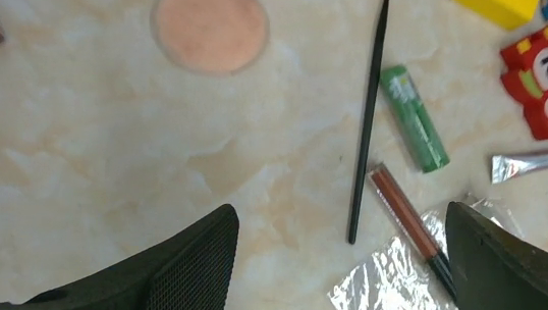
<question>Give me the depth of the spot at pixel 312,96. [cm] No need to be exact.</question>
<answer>It's 27 cm away.</answer>
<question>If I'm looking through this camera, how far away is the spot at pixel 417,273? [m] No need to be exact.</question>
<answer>Depth: 0.27 m.</answer>
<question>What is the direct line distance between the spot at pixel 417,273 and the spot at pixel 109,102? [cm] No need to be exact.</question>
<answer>Estimated: 21 cm.</answer>
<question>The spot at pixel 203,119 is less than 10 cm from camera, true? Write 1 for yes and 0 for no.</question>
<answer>0</answer>
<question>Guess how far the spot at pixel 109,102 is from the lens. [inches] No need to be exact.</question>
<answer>Depth: 10 in.</answer>
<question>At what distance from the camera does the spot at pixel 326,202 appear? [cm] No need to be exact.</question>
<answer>Approximately 27 cm.</answer>
